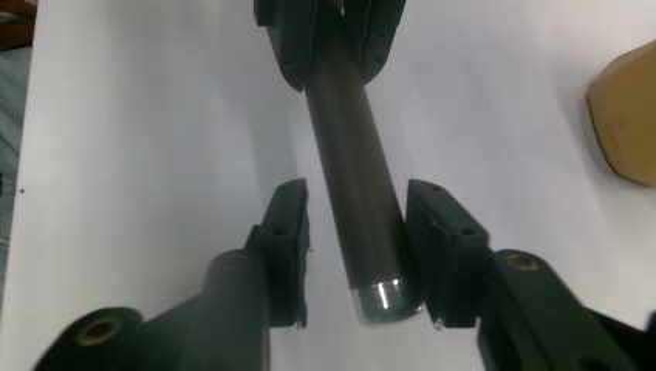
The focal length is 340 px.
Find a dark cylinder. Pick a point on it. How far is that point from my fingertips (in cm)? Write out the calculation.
Where the fingertips would meet: at (354, 204), depth ≈ 11.2 cm
Dark cylinder: at (376, 252), depth ≈ 8.7 cm
Ahead = object depth − fingertip depth = 8.7 − 11.2 = -2.5 cm
Right of the fingertips ≈ 0.4 cm
Down from the fingertips ≈ 1.1 cm
Distance = √(ahead² + right² + down²) = √((-2.5)² + 0.4² + 1.1²) = 2.8 cm
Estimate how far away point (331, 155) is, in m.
0.100
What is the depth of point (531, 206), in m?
0.181
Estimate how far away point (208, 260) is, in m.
0.147
